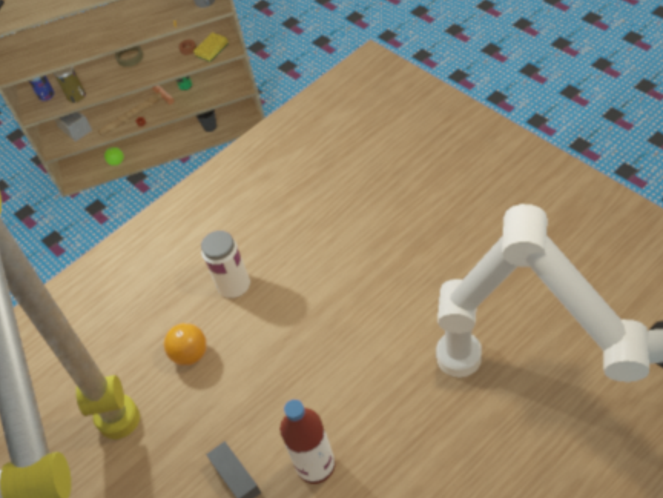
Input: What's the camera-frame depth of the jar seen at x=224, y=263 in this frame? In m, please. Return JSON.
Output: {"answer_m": 1.60}
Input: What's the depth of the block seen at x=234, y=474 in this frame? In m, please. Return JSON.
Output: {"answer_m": 1.43}
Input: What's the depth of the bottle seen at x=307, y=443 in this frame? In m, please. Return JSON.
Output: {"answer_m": 1.32}
